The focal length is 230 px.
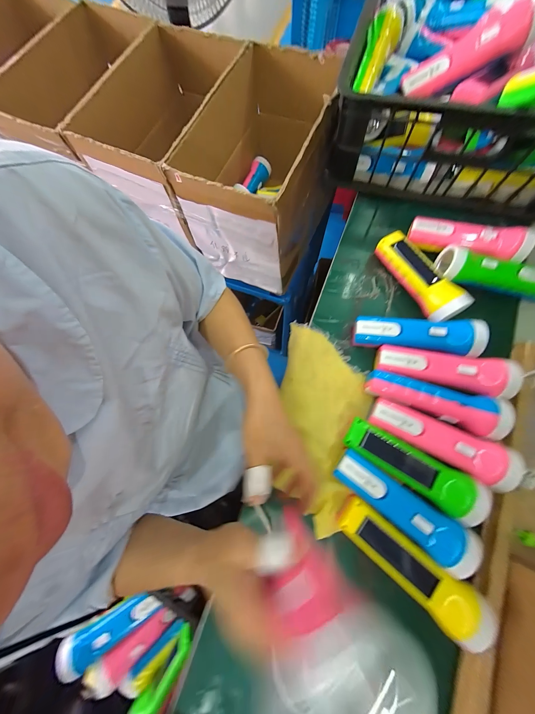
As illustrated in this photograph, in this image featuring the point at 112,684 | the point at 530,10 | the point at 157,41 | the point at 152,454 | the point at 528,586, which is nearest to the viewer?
the point at 152,454

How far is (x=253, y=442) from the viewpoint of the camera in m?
0.23

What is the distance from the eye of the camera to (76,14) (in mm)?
491

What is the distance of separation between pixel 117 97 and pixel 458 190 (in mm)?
847

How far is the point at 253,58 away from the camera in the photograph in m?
0.45

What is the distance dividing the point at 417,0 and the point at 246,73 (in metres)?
0.32

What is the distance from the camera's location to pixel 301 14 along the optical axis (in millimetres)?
901

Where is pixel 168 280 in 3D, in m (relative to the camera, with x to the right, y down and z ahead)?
(-0.092, -0.071, 0.211)

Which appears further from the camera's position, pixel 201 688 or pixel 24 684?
pixel 24 684

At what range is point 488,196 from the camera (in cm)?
37.9

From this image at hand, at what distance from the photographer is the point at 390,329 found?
1.075 ft

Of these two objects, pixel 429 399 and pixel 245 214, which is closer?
pixel 429 399

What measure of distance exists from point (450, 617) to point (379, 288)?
1.356 feet

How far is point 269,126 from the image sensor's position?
559mm

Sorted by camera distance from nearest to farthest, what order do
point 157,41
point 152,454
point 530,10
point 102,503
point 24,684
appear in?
1. point 102,503
2. point 152,454
3. point 530,10
4. point 24,684
5. point 157,41

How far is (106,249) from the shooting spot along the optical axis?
160 mm

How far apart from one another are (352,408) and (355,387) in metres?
0.03

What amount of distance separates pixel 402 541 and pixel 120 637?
0.49 m

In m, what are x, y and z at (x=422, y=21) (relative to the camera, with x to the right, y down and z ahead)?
(0.268, -0.581, 0.393)

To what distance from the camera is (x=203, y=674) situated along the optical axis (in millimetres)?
284

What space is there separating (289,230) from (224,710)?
2.233 feet

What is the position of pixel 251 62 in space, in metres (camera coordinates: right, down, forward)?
(-0.033, -0.591, 0.455)

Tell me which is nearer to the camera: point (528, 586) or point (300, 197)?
point (528, 586)
